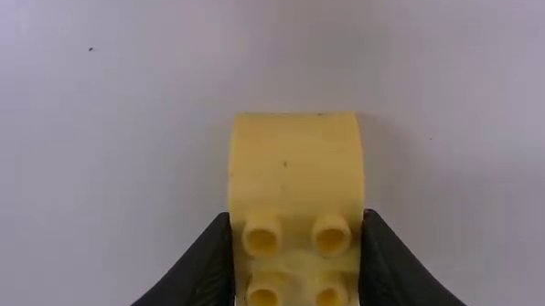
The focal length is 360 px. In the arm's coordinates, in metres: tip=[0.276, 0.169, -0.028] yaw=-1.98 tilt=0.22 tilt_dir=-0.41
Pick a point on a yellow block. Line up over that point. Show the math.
Yellow block: at (294, 173)
Where the gripper would land: (296, 231)
Gap right in the image ≈ 0.000 m
Gap up in the image ≈ 0.021 m
Image right, in the arm's axes = (cos(yaw), sin(yaw)) = (cos(-1.98), sin(-1.98)) = (-0.398, -0.917)
Image up, in the arm's axes = (-sin(yaw), cos(yaw)) = (0.917, -0.398)
Move = gap right × image right + gap up × image up = 0.000 × (-0.398, -0.917) + 0.021 × (0.917, -0.398) = (0.019, -0.008) m
New position = tip + move = (0.276, 0.169) + (0.019, -0.008) = (0.295, 0.161) m
Distance to move = √(0.019² + (-0.008)²) = 0.021 m
Lined up before the move (within 0.02 m)? 0.021 ≥ 0.02, so no
